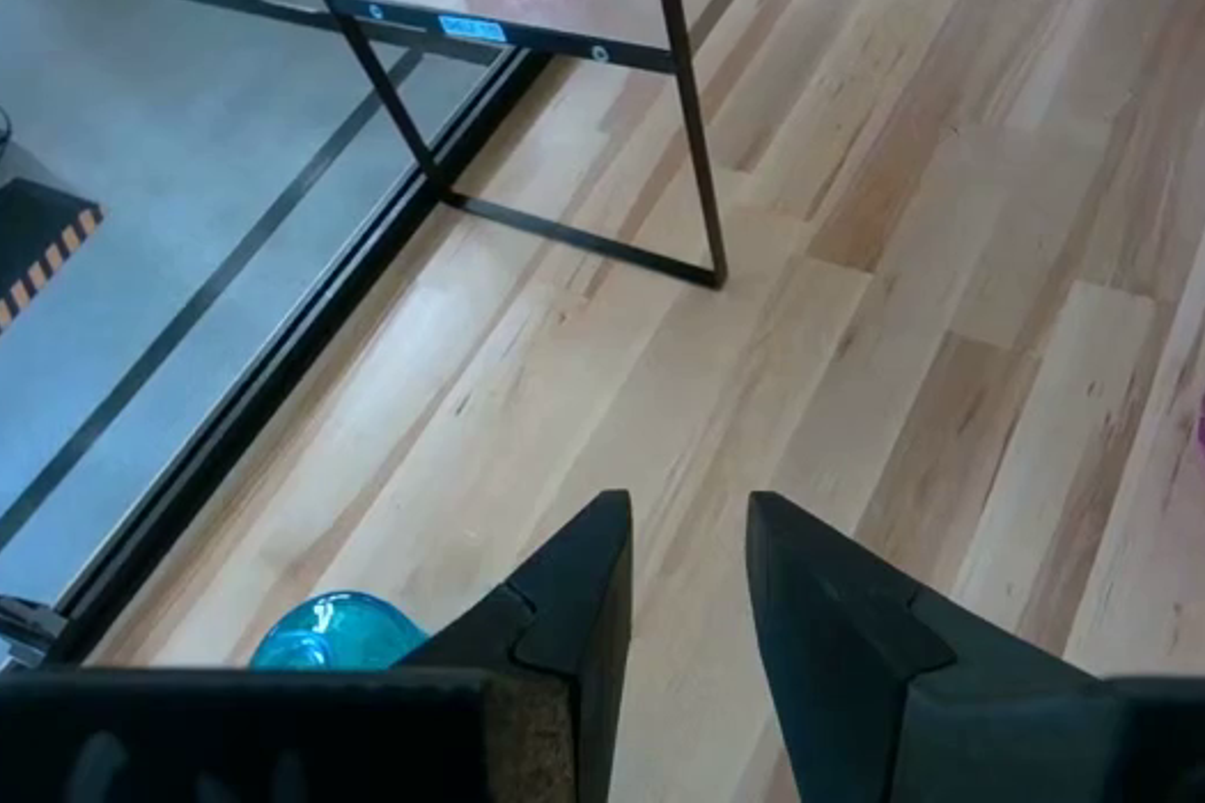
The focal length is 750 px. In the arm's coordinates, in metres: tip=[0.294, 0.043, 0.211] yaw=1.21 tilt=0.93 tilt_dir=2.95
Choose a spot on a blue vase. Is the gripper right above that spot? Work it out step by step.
Blue vase: at (343, 632)
Where the gripper would land: (787, 733)
Gap right in the image ≈ -0.148 m
Gap up in the image ≈ 0.027 m
Image right, in the arm's axes = (cos(yaw), sin(yaw)) = (cos(1.21), sin(1.21)) = (0.353, 0.936)
Image up, in the arm's axes = (-sin(yaw), cos(yaw)) = (-0.936, 0.353)
Move = gap right × image right + gap up × image up = -0.148 × (0.353, 0.936) + 0.027 × (-0.936, 0.353) = (-0.078, -0.129) m
New position = tip + move = (0.294, 0.043) + (-0.078, -0.129) = (0.216, -0.086) m
Length of the move = √((-0.078)² + (-0.129)²) = 0.151 m
Lined up (within 0.02 m)? 0.151 ≥ 0.02, so no
